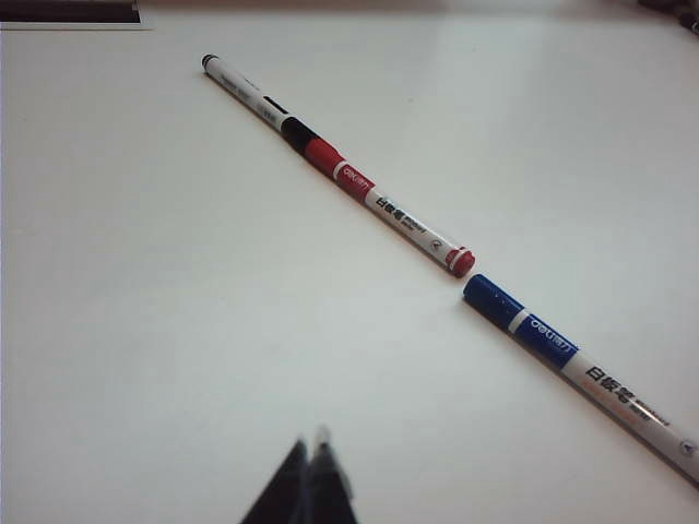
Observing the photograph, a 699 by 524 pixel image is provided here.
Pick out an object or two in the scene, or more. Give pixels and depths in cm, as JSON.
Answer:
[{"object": "blue marker", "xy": [579, 372], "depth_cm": 24.2}, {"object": "black marker", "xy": [253, 97], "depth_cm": 38.4}, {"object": "red marker", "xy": [388, 209], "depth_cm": 31.1}]

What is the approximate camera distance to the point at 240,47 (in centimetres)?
46.8

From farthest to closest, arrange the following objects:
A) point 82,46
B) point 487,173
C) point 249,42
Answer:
point 249,42 → point 82,46 → point 487,173

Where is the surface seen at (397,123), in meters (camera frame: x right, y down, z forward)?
(0.031, -0.115, 0.409)

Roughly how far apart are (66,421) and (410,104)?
1.156 feet

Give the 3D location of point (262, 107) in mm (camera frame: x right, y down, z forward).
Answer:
(-73, -119, 379)

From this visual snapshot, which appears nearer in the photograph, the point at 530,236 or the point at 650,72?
the point at 530,236

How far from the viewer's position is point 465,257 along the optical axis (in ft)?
0.94

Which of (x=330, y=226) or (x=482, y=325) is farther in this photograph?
(x=330, y=226)

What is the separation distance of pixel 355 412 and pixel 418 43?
0.45m

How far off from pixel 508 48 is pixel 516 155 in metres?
0.23

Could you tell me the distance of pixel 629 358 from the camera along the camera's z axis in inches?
10.43

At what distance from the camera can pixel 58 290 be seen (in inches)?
9.59

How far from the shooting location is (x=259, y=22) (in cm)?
51.8

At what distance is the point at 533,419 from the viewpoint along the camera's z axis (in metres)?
0.23

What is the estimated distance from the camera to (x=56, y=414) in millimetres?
201

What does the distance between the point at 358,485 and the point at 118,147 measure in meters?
0.27

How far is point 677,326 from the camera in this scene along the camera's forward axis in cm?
28.7
